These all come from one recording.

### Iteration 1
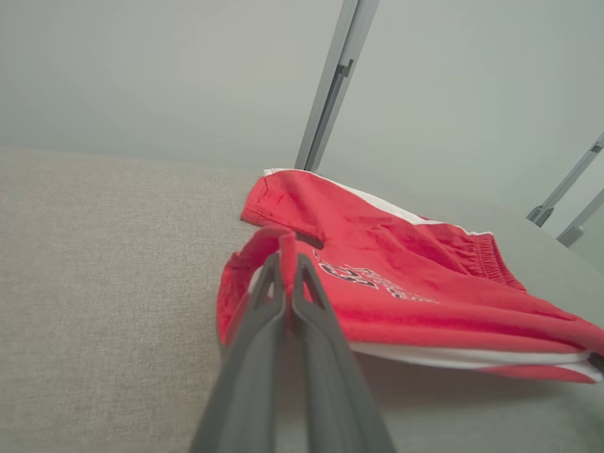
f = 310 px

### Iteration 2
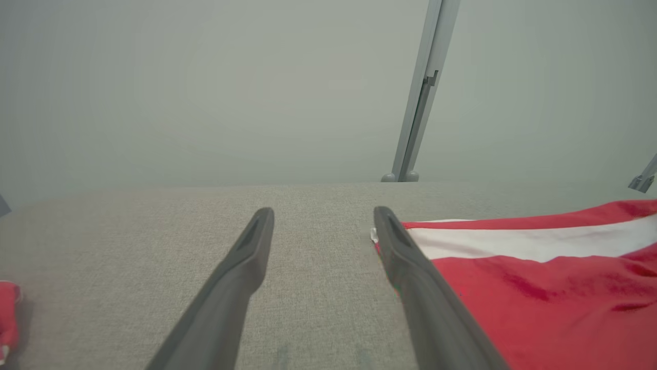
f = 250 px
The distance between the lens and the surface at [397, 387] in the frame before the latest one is 21.7 cm.
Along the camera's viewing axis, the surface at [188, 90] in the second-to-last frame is 59.4 cm out.
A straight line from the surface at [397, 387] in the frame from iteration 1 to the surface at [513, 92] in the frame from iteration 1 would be 90.9 cm long.
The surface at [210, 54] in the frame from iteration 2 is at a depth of 47.7 cm.
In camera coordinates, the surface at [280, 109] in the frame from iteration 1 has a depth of 67.5 cm.
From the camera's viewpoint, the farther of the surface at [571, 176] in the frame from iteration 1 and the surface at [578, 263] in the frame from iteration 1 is the surface at [571, 176] in the frame from iteration 1.
